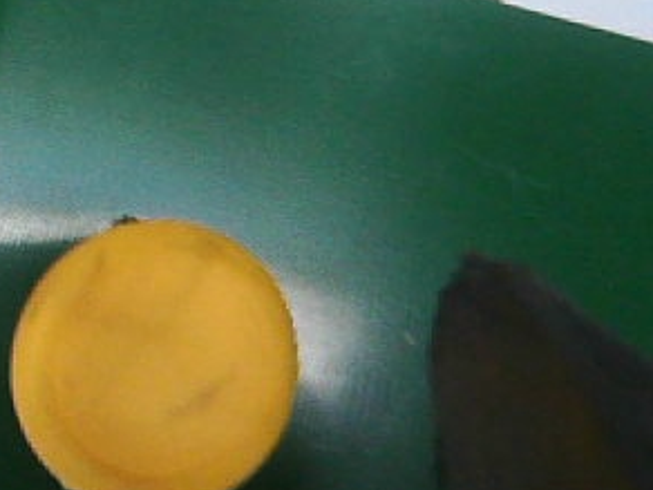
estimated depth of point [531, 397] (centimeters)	10
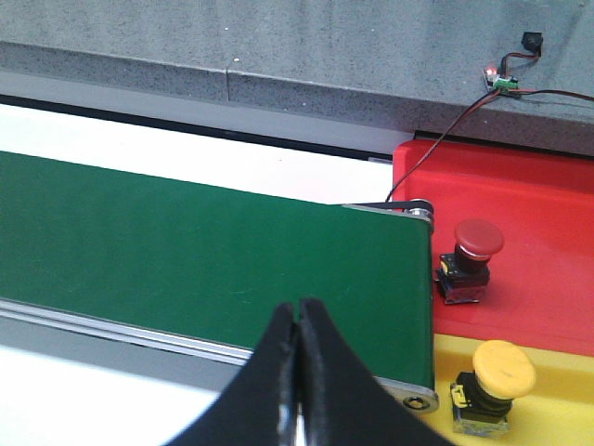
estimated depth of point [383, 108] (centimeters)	50
